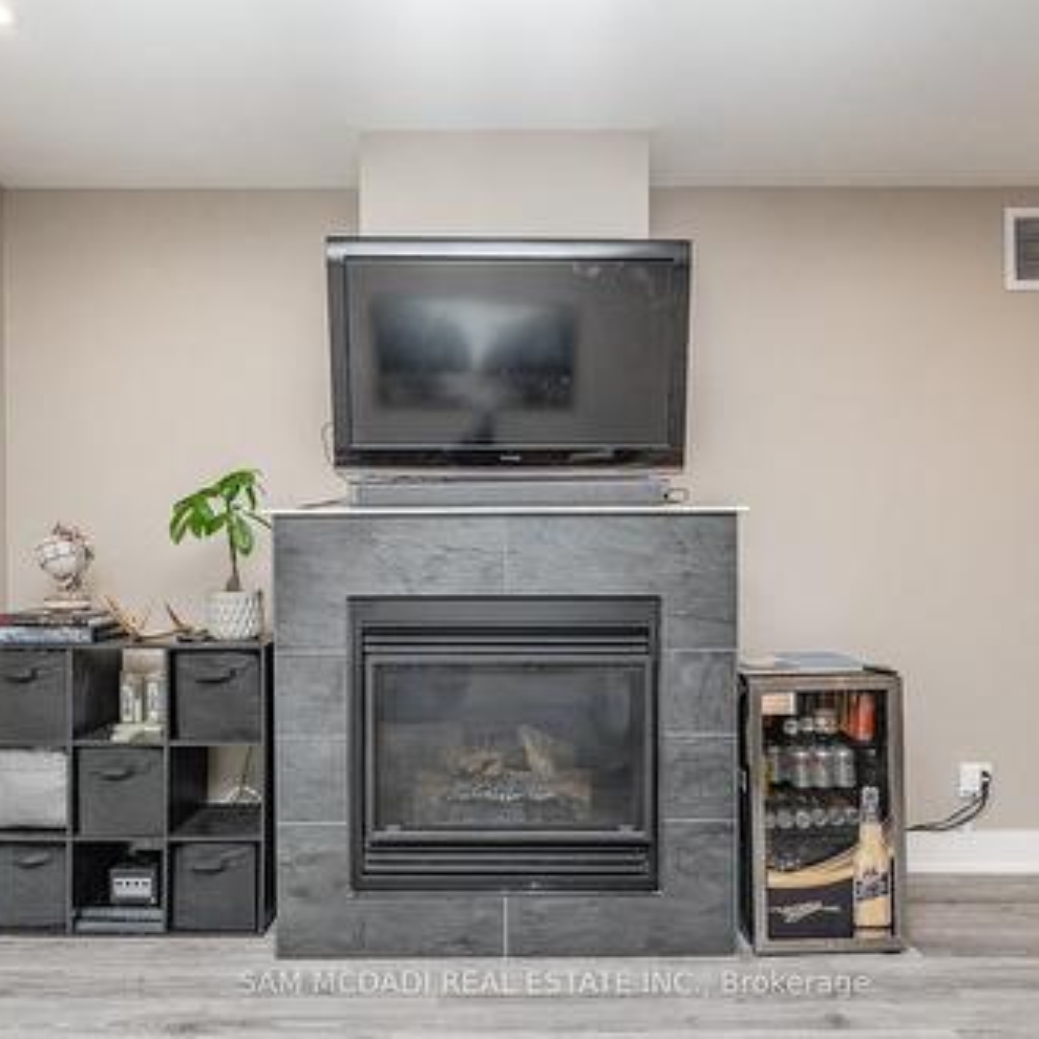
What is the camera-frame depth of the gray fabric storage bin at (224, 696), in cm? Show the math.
Edge pixels: (172, 696), (264, 696)
True size across the view ≈ 27.9 cm
Size in pixels = 264 − 172 = 92 px
Focal length ≈ 960 px
Distance from the camera = focal length × true size ÷ size in pixels = 960 × 27.9 ÷ 92 = 291.1 cm
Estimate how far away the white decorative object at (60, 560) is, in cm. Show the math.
Edge pixels: (62, 522), (62, 610)
True size across the view ≈ 28.2 cm
Size in pixels = 610 − 522 = 88 px
Distance from the camera = focal length × true size ÷ size in pixels = 960 × 28.2 ÷ 88 = 307.6 cm
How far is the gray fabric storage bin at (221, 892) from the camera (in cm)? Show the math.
Edge pixels: (170, 887), (262, 888)
True size across the view ≈ 27.6 cm
Size in pixels = √((262 − 170)² + (888 − 887)²) = 92 px
Distance from the camera = focal length × true size ÷ size in pixels = 960 × 27.6 ÷ 92 = 288.0 cm
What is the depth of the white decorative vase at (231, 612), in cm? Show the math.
Edge pixels: (205, 616), (264, 616)
True size across the view ≈ 18.2 cm
Size in pixels = 264 − 205 = 59 px
Distance from the camera = focal length × true size ÷ size in pixels = 960 × 18.2 ÷ 59 = 296.1 cm
